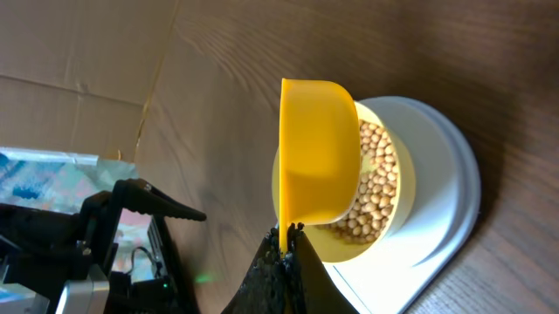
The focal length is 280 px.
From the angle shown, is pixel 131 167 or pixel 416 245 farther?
pixel 131 167

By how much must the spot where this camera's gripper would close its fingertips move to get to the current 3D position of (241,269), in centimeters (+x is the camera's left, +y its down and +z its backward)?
(5.1, 13.3, -31.8)

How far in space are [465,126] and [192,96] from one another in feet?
1.77

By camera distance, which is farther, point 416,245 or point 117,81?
point 117,81

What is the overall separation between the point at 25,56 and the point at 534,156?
965 mm

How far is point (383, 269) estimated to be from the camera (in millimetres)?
217

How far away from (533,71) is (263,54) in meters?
0.33

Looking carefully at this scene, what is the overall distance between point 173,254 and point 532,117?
608 millimetres

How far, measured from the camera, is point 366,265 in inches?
9.11

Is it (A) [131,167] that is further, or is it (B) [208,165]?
(A) [131,167]

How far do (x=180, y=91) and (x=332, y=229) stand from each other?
57.7 cm

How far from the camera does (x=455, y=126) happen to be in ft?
0.68

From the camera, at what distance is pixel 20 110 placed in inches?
29.26

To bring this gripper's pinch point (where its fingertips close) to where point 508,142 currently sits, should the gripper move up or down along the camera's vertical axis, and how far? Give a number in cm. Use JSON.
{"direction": "up", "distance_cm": 4.4}

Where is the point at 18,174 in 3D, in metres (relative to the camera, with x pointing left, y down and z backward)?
(0.758, 0.057, -0.824)

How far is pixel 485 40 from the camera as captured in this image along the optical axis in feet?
0.69

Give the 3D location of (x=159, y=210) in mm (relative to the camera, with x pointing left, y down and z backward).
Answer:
(104, 49, -251)

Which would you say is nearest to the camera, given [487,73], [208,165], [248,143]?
[487,73]

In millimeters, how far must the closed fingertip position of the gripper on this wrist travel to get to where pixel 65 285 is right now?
154

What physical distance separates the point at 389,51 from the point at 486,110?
105 mm

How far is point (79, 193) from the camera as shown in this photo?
0.95 metres

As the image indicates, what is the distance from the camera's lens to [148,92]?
87.8 centimetres

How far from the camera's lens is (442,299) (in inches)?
8.41

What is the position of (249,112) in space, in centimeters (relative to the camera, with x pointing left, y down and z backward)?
(4.3, -6.8, -44.6)

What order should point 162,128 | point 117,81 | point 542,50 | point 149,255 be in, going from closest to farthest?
point 542,50 → point 149,255 → point 162,128 → point 117,81

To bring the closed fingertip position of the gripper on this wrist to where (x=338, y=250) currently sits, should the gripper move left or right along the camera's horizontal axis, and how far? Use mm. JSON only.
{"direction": "right", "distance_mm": 46}

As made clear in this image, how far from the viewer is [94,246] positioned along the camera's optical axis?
0.22m
